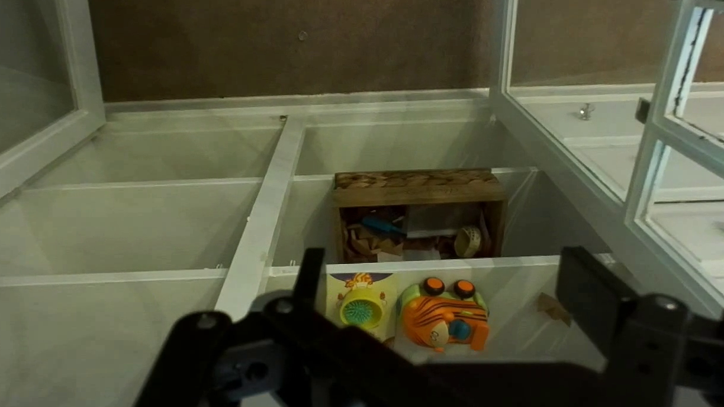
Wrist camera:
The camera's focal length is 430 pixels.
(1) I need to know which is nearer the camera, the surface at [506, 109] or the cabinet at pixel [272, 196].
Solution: The cabinet at pixel [272, 196]
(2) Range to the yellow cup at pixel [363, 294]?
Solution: 585 mm
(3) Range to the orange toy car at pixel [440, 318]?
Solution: 558 mm
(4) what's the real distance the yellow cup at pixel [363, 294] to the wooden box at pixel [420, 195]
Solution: 224 mm
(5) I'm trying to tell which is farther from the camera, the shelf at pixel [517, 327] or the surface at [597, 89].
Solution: The surface at [597, 89]
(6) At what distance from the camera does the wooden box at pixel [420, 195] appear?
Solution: 734 mm
